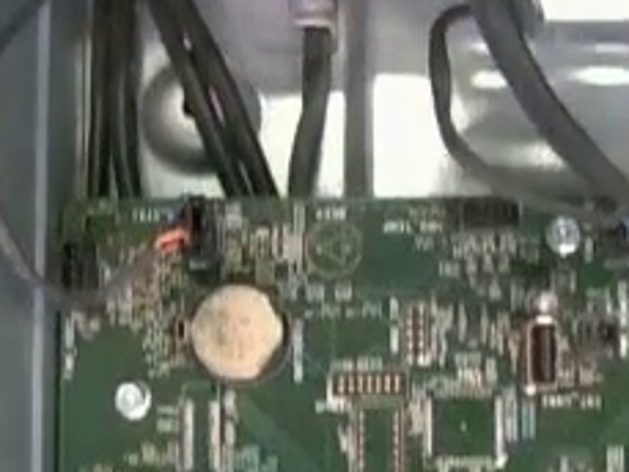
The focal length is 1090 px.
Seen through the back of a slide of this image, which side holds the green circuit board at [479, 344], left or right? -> left
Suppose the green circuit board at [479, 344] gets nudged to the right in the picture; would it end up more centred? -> no
